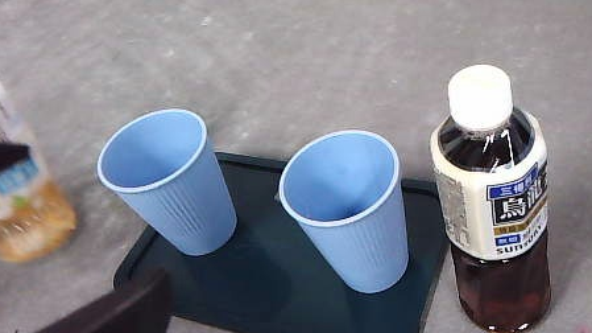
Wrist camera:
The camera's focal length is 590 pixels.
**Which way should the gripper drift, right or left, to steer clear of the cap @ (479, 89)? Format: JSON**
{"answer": "left"}

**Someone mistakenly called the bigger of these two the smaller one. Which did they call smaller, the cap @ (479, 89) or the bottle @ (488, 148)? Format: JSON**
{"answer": "the bottle"}

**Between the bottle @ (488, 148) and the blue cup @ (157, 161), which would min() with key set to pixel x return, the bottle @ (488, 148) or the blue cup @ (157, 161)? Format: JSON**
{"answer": "the blue cup"}

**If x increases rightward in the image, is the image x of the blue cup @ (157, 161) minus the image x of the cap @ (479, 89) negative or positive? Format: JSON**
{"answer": "negative"}

